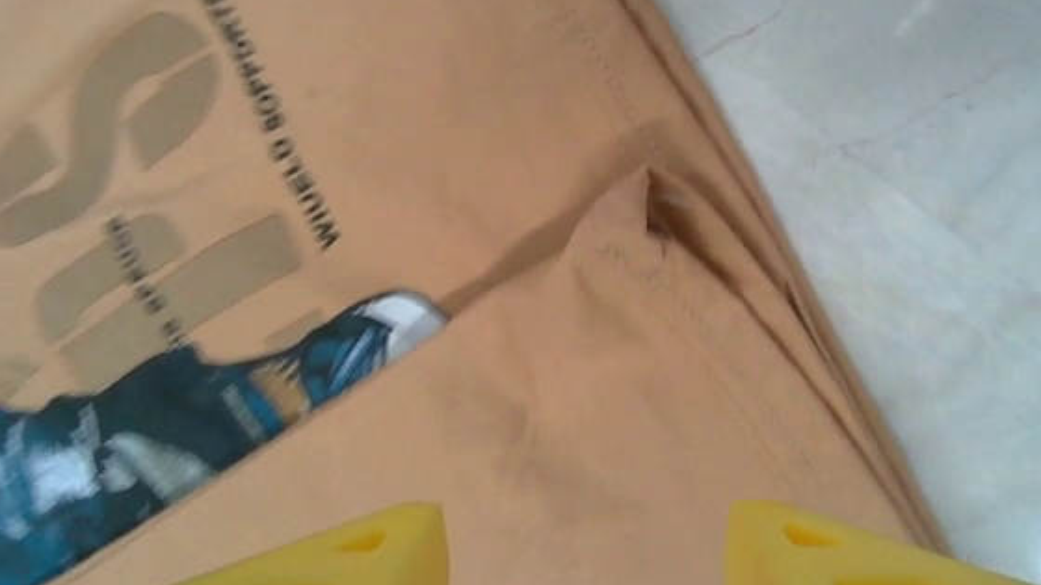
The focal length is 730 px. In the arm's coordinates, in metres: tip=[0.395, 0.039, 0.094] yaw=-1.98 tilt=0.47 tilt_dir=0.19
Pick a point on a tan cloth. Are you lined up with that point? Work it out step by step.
Tan cloth: at (354, 62)
Going straight down, the gripper lands at: (680, 386)
Offset right in the image ≈ -0.084 m
Offset up in the image ≈ 0.081 m
Image right, in the arm's axes = (cos(yaw), sin(yaw)) = (cos(-1.98), sin(-1.98)) = (-0.398, -0.917)
Image up, in the arm's axes = (-sin(yaw), cos(yaw)) = (0.917, -0.398)
Move = offset right × image right + offset up × image up = -0.084 × (-0.398, -0.917) + 0.081 × (0.917, -0.398) = (0.108, 0.045) m
New position = tip + move = (0.395, 0.039) + (0.108, 0.045) = (0.503, 0.084) m
Length of the move = √(0.108² + 0.045²) = 0.117 m
Lined up (within 0.02 m)? 0.117 ≥ 0.02, so no
